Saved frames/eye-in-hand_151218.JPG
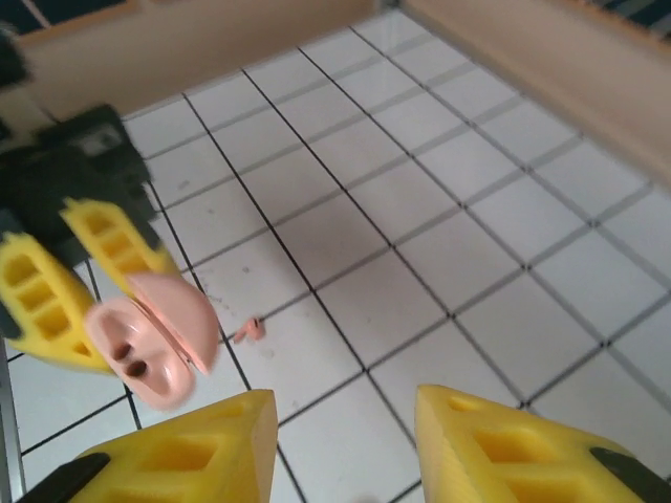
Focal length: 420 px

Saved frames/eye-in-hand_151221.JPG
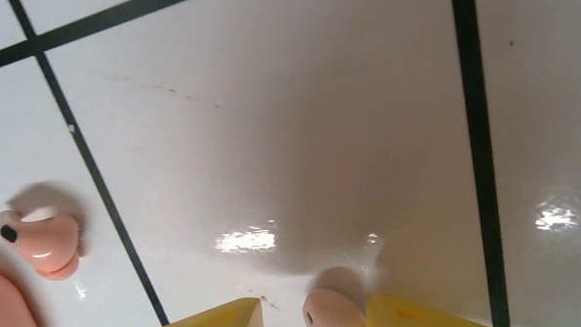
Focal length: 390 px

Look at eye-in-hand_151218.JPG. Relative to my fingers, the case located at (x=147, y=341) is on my left.
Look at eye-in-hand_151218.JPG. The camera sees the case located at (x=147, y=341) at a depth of fifteen centimetres.
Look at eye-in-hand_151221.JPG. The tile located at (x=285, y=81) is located six centimetres from the end effector's fingertips.
